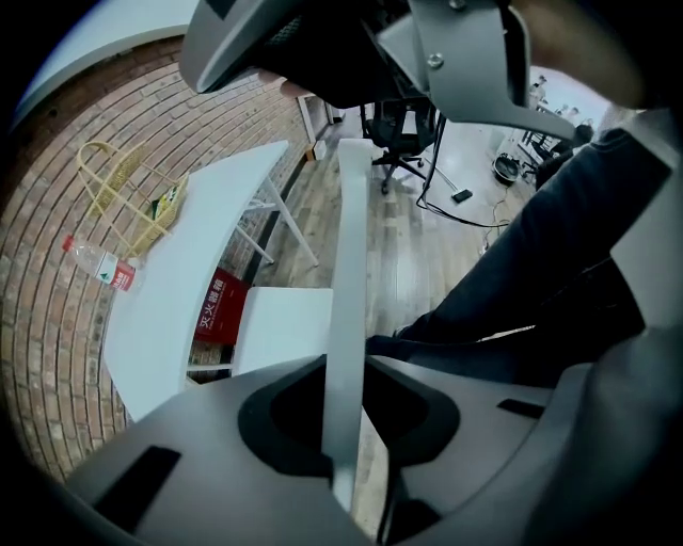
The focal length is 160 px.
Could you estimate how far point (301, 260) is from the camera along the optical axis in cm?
108.7

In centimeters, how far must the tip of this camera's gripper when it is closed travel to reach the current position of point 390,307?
82.3

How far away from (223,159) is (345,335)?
69.6 cm

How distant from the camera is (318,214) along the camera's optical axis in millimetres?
1244

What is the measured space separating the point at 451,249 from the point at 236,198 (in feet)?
3.860

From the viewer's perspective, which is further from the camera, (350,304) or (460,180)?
(460,180)

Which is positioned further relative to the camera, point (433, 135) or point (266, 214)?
point (266, 214)

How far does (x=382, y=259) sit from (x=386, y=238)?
17.1cm

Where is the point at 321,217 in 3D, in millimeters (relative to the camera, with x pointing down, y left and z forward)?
(-468, 170, 1231)

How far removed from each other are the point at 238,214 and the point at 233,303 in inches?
24.73

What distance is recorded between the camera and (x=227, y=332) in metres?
0.682

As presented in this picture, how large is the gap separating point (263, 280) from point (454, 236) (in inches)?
54.62

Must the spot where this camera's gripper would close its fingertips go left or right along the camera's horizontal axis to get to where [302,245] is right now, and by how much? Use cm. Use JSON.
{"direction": "left", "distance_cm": 22.5}

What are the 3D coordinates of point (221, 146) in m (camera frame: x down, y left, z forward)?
(-0.735, 0.690, 0.636)

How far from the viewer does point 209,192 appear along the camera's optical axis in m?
0.326

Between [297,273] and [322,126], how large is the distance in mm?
2411

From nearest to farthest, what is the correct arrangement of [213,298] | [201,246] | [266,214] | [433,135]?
1. [201,246]
2. [213,298]
3. [433,135]
4. [266,214]

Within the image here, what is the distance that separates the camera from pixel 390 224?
1.105 m

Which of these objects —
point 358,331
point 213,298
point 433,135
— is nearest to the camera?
point 358,331

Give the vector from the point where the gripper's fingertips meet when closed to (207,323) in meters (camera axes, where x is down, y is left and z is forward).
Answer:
(0.156, 0.599, 0.456)

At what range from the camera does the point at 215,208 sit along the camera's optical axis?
28.6cm

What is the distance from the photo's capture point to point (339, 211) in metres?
1.225

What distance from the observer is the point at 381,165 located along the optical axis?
1421 millimetres

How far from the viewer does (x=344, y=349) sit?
0.080m

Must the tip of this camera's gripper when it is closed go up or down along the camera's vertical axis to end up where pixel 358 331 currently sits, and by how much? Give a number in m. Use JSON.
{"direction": "up", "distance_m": 0.024}

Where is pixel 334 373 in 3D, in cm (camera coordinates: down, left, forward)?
(5.1, 0.4, 7.6)

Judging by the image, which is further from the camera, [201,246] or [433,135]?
[433,135]
